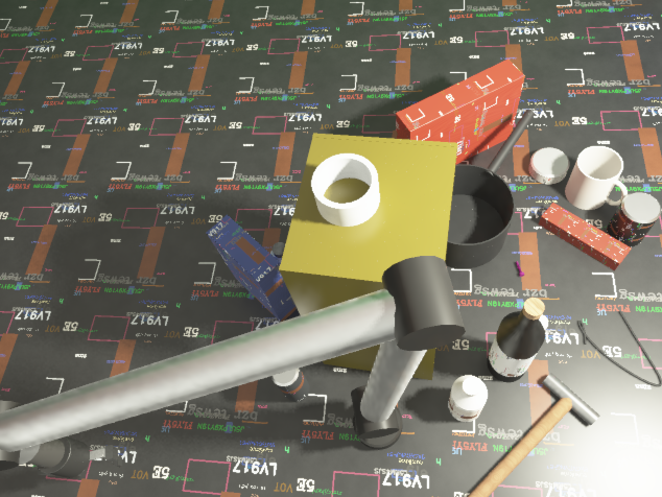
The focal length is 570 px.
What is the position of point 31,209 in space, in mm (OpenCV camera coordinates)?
(-779, -102, 1477)

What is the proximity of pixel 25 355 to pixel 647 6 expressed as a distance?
5.911 feet

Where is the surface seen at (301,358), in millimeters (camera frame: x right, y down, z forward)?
(-32, 120, 620)

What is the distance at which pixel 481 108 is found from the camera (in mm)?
1231

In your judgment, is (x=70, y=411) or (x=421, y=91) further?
(x=421, y=91)

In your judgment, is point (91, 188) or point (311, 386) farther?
point (91, 188)

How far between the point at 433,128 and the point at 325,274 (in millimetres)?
569

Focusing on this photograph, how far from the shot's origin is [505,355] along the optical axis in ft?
3.266

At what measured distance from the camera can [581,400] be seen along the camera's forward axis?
1061 millimetres

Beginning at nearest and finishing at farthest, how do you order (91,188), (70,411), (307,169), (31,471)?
(70,411) < (307,169) < (31,471) < (91,188)

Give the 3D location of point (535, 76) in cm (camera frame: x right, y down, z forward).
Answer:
(52.8, -44.4, 146.9)

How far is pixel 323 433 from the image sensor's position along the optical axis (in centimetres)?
111.6

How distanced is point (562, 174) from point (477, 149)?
0.201 meters

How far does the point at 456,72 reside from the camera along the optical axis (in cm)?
151.0

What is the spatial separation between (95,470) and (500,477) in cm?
78.7

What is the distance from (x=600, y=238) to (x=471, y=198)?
287 mm

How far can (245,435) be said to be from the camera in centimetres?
113.4

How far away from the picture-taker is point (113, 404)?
68.4 cm

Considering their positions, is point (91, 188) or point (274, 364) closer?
point (274, 364)

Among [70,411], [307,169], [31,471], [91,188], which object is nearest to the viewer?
[70,411]

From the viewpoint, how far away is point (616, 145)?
1.340 meters

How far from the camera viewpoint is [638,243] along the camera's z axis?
1209mm

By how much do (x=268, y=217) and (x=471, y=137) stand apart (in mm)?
511
